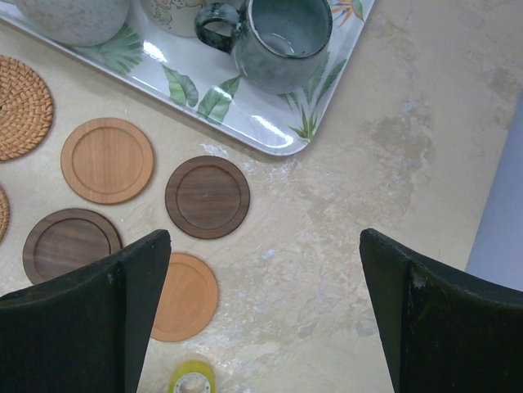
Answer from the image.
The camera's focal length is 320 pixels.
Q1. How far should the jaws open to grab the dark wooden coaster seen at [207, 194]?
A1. 89 millimeters.

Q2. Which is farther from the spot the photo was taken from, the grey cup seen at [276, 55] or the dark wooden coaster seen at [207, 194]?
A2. The dark wooden coaster.

